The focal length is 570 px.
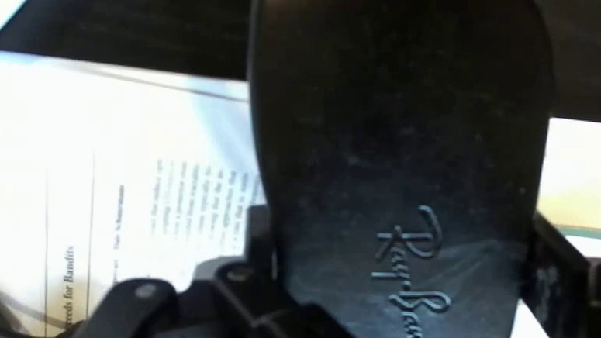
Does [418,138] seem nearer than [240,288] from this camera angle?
No

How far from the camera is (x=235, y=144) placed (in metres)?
0.19

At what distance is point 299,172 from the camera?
0.14m

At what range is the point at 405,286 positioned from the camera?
152 mm

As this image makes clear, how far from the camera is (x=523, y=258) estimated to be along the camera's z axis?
0.500ft

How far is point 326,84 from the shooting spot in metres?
0.14

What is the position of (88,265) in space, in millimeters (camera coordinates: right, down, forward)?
(-80, 36, 211)

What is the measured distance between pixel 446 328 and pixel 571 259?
0.04m

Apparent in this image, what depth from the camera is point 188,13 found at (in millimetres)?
178

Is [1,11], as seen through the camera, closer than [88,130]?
Yes

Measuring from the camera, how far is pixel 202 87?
0.19m

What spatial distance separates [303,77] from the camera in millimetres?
135

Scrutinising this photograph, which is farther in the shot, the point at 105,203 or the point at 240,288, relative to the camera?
the point at 105,203

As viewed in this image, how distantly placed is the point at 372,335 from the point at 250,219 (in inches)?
1.85

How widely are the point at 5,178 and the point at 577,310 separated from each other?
0.18 meters

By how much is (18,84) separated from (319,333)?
0.14 metres

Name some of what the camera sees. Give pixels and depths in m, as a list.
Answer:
- eyeglass case (395, 109): 0.137 m

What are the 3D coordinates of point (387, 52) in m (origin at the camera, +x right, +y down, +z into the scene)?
(0.020, -0.027, 0.133)
